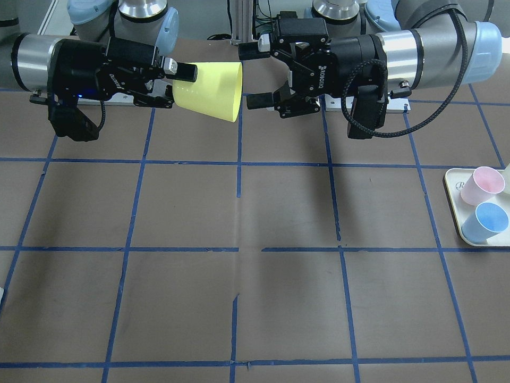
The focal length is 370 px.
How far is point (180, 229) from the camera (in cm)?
87.1
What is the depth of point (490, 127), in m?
1.075
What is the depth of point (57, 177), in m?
0.925
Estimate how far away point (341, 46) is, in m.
0.451
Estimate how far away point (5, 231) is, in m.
0.846
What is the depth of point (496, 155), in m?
1.024
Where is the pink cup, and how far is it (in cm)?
(484, 182), 92.3 cm
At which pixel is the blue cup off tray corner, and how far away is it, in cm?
(489, 219), 87.7 cm
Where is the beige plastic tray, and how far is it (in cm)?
(485, 213), 87.5 cm
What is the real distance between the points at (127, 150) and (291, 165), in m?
0.436
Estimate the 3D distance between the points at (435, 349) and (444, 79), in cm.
56.8
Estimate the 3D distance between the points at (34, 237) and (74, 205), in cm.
10.9
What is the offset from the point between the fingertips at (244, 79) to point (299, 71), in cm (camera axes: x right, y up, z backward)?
7.0, 0.1, 2.7
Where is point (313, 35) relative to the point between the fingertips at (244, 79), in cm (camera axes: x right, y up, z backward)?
8.2, 2.8, 6.9
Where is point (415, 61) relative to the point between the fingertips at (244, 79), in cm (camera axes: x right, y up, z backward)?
21.0, 1.0, 3.7
